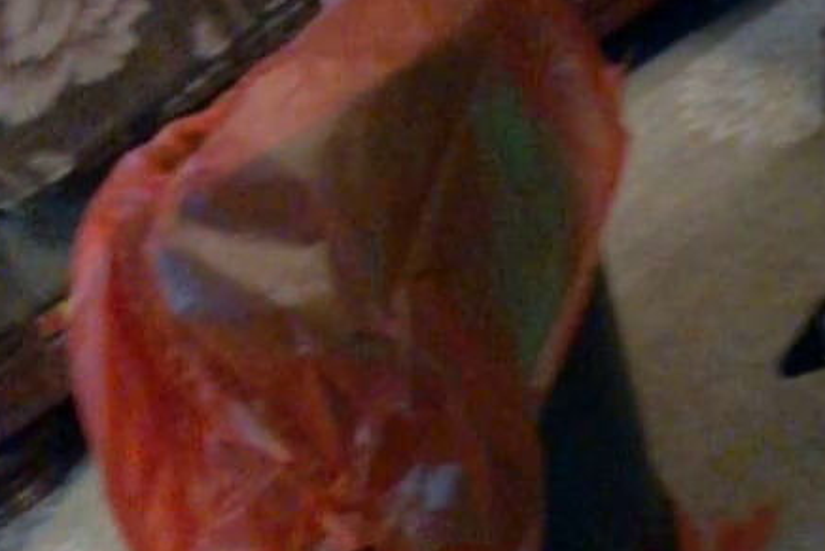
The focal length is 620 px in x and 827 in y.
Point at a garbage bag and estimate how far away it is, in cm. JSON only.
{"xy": [333, 283], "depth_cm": 20.6}
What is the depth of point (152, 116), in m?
0.68
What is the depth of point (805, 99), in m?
0.69
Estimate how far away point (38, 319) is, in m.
0.75
